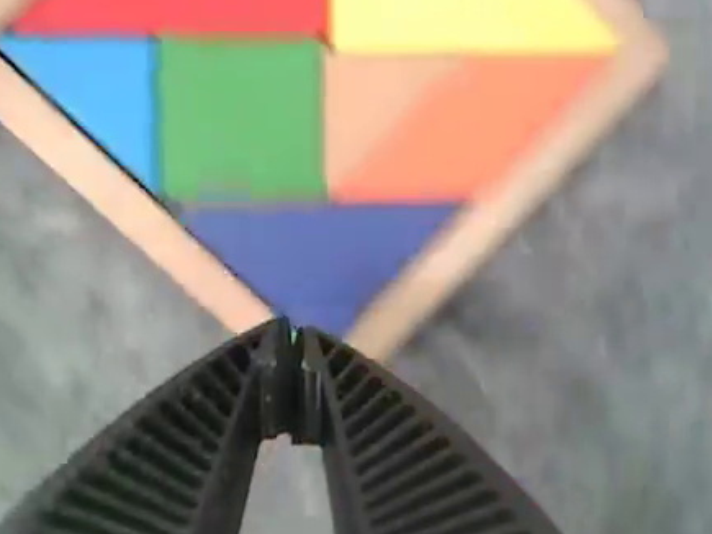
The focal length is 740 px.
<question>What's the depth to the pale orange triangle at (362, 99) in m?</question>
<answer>Approximately 0.161 m.</answer>
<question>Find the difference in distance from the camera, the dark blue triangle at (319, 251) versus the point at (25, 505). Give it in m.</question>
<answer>Approximately 0.079 m.</answer>
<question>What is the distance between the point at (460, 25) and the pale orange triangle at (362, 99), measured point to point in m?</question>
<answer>Approximately 0.027 m.</answer>
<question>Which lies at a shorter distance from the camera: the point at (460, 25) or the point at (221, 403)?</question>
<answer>The point at (221, 403).</answer>
